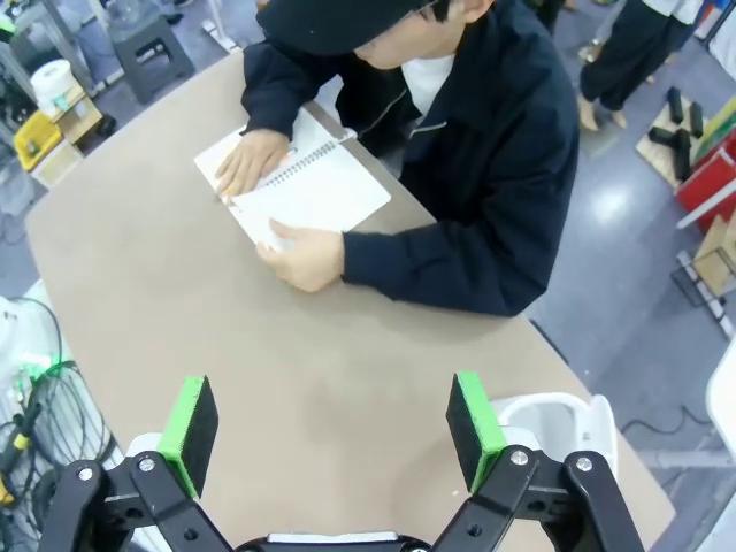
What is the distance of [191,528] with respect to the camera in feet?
0.236

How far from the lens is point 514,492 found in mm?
84

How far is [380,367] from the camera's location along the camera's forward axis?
567mm

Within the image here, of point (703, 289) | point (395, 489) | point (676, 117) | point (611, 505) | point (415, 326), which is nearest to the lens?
point (611, 505)

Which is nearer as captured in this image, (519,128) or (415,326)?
(519,128)

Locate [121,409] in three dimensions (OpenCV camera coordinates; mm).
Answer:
(-395, 199, 557)

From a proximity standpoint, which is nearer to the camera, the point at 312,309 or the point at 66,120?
the point at 312,309

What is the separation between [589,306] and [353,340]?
4.055 ft

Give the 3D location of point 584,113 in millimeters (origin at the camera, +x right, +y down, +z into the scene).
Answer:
(1027, -821, 1713)

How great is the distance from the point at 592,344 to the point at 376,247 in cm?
123.6

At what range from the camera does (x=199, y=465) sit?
11.0 cm

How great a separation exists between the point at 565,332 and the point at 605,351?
18.7cm

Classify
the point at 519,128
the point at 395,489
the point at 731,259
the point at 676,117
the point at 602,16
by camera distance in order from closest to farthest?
the point at 519,128
the point at 395,489
the point at 731,259
the point at 676,117
the point at 602,16

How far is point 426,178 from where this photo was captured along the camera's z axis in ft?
2.136

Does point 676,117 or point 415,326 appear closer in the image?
point 415,326

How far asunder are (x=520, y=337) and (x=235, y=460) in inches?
17.40

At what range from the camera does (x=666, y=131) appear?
1670 mm

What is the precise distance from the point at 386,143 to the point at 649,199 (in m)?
1.552

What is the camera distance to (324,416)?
1.796 feet

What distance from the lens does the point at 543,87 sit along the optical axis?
422mm

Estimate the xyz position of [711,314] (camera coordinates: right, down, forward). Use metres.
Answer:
(1.520, 0.137, 1.423)

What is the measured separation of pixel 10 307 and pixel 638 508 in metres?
1.144

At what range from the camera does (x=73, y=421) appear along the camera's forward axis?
670 mm
